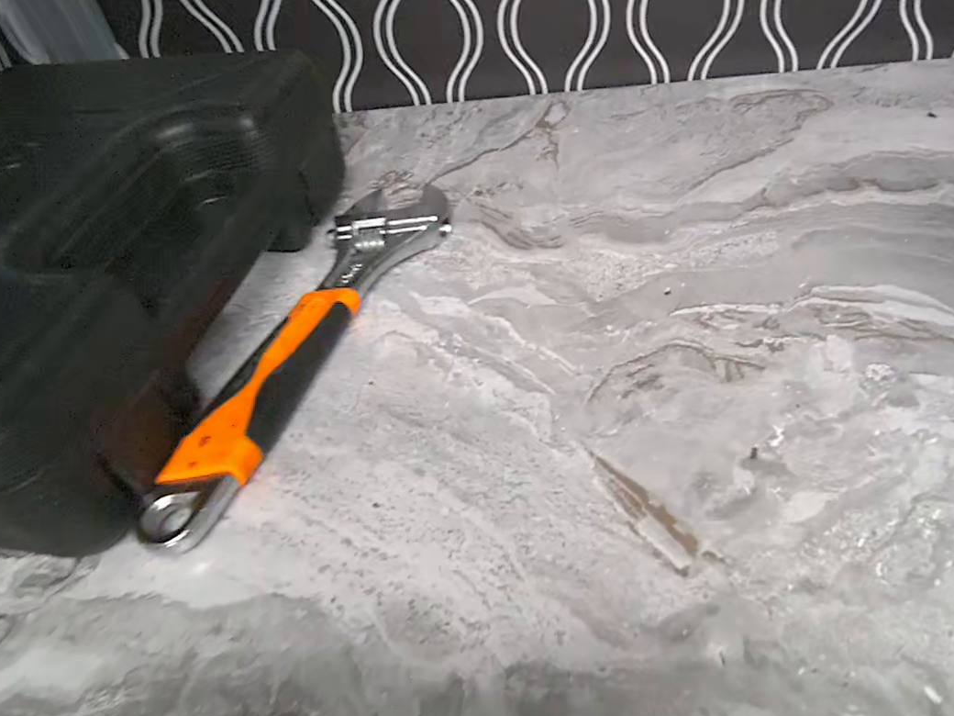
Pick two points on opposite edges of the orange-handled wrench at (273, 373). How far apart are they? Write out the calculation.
Physical size ≈ 17.8 cm
Opposite edges: (140, 540), (409, 205)
Size in the image = √((409 - 140)² + (540 - 205)²) = 430 px
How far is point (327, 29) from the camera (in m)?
0.388
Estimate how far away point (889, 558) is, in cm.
17.6
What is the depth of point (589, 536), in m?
0.190
